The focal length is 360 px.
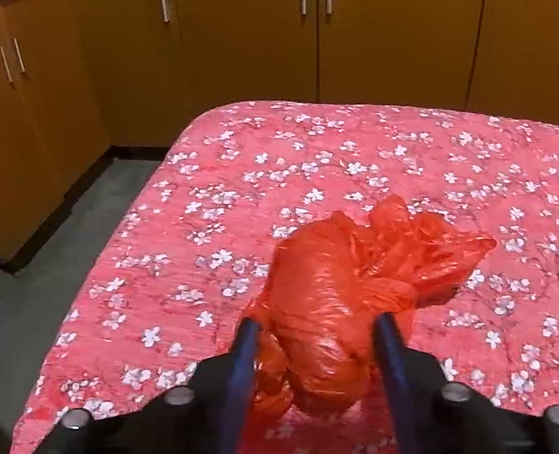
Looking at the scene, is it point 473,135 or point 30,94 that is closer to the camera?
point 473,135

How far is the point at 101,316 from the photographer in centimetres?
16.4

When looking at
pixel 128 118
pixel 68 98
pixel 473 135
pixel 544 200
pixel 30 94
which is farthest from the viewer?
pixel 128 118

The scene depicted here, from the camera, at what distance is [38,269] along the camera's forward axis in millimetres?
889

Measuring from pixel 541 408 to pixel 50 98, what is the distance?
1.196 m

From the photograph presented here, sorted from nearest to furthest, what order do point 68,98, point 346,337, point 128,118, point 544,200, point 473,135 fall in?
point 346,337, point 544,200, point 473,135, point 68,98, point 128,118

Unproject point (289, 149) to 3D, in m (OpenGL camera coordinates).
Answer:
(0.007, 0.055, -0.249)

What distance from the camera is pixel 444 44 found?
27.41 inches

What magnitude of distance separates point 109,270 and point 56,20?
1.050 meters

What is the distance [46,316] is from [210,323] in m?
0.865

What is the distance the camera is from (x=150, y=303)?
0.168 m

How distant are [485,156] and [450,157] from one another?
3.0cm

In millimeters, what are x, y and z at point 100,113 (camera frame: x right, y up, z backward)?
(-630, 390, -1103)

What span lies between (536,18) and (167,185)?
0.859 metres

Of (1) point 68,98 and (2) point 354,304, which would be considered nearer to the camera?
(2) point 354,304

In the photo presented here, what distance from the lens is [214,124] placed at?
0.284 meters

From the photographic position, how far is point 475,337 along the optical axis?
0.137 meters

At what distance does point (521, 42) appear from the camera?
2.035ft

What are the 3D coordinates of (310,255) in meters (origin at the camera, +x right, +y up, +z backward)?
(0.010, -0.009, -0.119)

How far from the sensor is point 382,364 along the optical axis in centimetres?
9.1

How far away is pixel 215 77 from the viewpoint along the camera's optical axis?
919 millimetres

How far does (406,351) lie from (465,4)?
835 millimetres

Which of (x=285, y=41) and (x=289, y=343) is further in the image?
(x=285, y=41)
